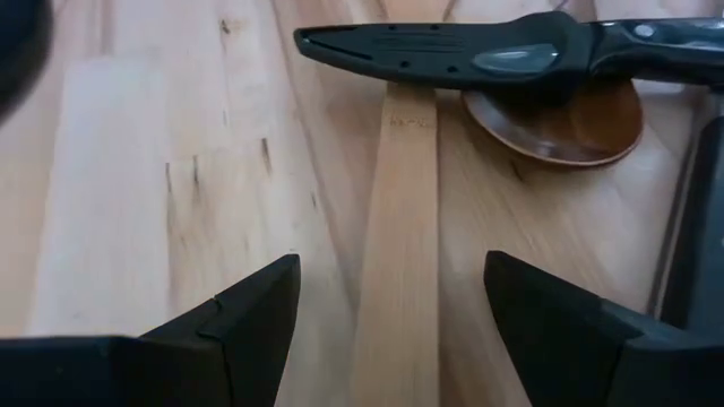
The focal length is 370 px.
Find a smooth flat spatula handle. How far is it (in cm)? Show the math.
Position in the image: (403, 226)
Opposite edges: (365, 245), (438, 245)
Size in pixels = 438 - 365 = 73 px
Real size ≈ 2.2 cm
Depth = focal length · real size / size in pixels = 370 · 2.2 / 73 = 11.2 cm
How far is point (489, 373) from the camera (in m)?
0.099
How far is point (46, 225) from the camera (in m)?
0.127
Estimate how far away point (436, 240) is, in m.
0.115
